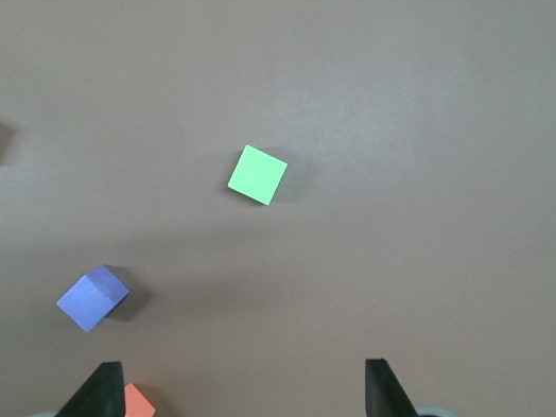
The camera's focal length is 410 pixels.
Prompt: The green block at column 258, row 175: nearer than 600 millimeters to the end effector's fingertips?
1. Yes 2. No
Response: 1. Yes

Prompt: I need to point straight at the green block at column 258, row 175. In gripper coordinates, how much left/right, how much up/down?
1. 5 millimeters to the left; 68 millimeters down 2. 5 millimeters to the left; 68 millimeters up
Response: 2. 5 millimeters to the left; 68 millimeters up

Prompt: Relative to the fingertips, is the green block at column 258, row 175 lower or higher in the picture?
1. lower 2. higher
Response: 2. higher

